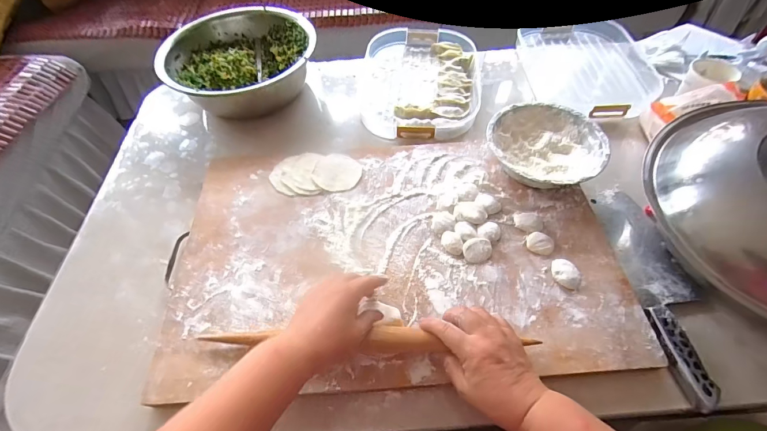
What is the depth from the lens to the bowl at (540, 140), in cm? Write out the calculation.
Edge pixels: (488, 146), (609, 146)
True span across the view ~ 18.1 cm
Span in pixels = 609 - 488 = 121 px
Focal length ~ 360 px
Depth = focal length * true span / span in pixels = 360 * 18.1 / 121 = 53.9 cm
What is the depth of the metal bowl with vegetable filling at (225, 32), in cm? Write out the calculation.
Edge pixels: (153, 61), (308, 61)
True span across the view ~ 29.9 cm
Span in pixels = 308 - 153 = 155 px
Depth = focal length * true span / span in pixels = 360 * 29.9 / 155 = 69.4 cm
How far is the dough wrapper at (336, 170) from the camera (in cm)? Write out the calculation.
Edge pixels: (311, 173), (362, 173)
True span across the view ~ 7.9 cm
Span in pixels = 362 - 311 = 51 px
Depth = focal length * true span / span in pixels = 360 * 7.9 / 51 = 55.8 cm
